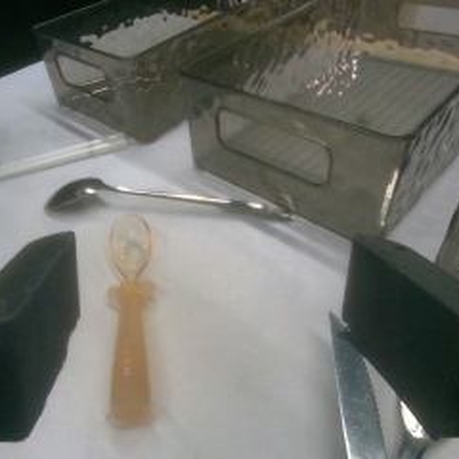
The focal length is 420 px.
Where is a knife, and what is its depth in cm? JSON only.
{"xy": [354, 391], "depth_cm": 17.3}
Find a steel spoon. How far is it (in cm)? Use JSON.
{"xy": [83, 188], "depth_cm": 32.0}
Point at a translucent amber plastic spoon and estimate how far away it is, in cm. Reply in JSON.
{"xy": [131, 240], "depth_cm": 27.8}
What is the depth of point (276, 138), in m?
0.336
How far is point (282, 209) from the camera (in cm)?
27.8
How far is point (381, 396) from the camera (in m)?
0.185
